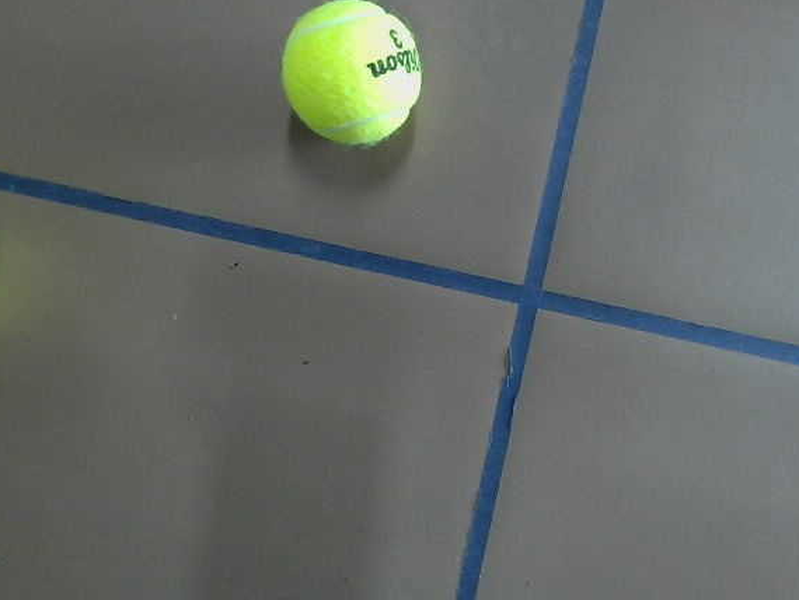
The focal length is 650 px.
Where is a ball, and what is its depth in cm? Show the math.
Position in the image: (352, 66)
Edge pixels: (282, 71), (421, 71)
Span in the image = 421 − 282 = 139 px
True span ≈ 6.5 cm
Distance = focal length × true span ÷ span in the image = 650 × 6.5 ÷ 139 = 30.4 cm
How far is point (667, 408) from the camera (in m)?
0.344
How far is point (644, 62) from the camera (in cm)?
35.4
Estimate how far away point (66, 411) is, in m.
0.348
